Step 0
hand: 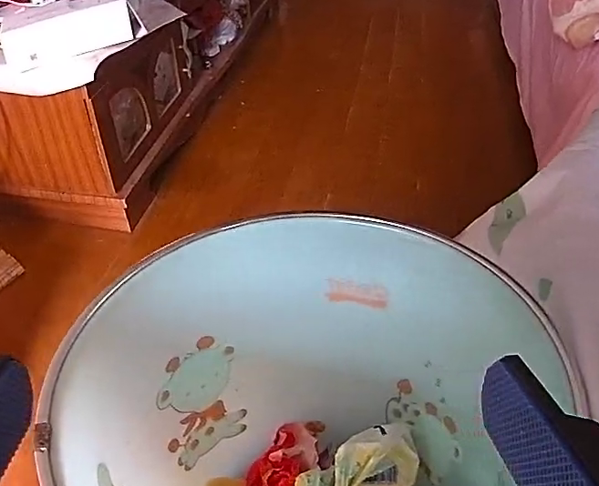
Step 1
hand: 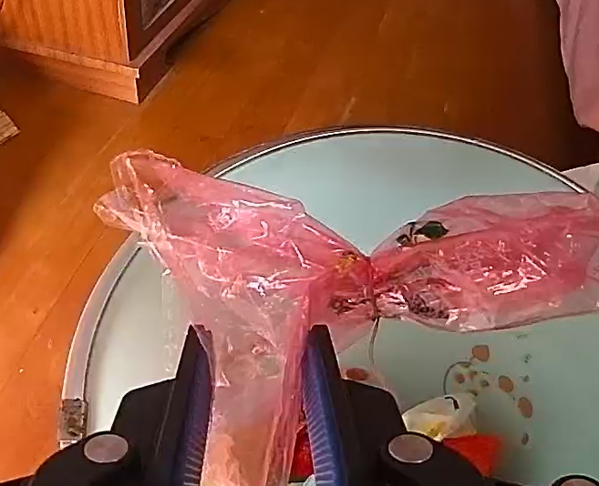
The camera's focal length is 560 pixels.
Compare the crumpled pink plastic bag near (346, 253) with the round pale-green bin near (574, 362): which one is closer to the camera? crumpled pink plastic bag
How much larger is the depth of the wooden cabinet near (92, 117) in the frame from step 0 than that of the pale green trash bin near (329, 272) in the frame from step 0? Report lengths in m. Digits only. 0.665
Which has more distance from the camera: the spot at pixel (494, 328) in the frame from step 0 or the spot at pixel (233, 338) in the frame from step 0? spot at pixel (233, 338) in the frame from step 0
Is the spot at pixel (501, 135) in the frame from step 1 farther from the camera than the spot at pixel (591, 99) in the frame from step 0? yes
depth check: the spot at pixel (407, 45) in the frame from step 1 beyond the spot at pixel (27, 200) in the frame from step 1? yes
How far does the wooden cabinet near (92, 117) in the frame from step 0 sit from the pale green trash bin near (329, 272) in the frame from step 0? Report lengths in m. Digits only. 0.814
